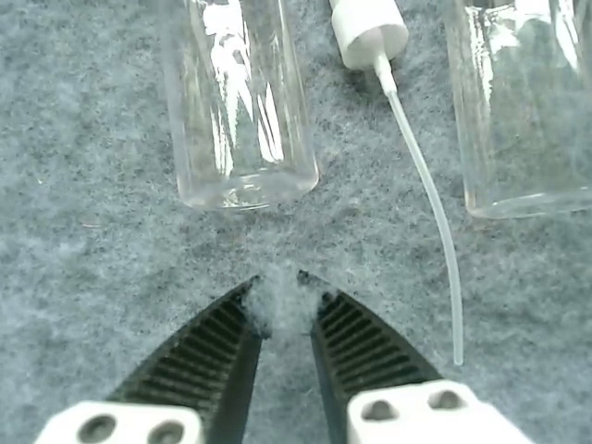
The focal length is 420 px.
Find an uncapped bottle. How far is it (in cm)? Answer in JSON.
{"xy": [236, 101], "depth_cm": 12.3}
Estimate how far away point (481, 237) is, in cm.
14.1
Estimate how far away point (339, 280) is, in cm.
14.1
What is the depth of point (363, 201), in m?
0.144
